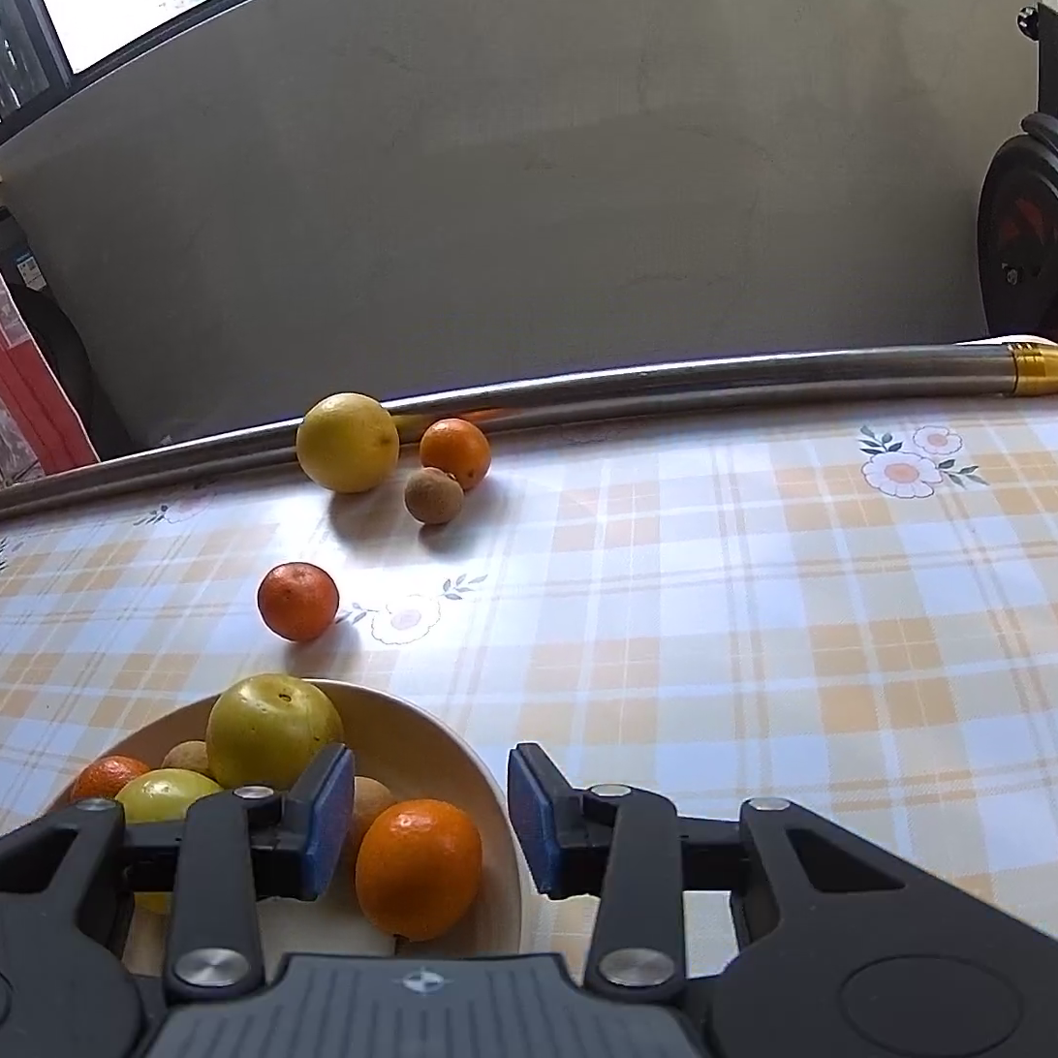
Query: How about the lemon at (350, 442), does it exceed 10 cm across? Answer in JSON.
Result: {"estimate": false}
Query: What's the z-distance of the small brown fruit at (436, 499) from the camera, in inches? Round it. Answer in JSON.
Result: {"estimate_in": 14}
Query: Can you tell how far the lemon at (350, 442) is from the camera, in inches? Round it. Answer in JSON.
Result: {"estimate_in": 15}
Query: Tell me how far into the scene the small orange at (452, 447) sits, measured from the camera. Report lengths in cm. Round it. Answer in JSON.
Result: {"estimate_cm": 36}
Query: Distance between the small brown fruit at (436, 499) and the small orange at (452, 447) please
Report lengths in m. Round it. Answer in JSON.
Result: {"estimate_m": 0.03}
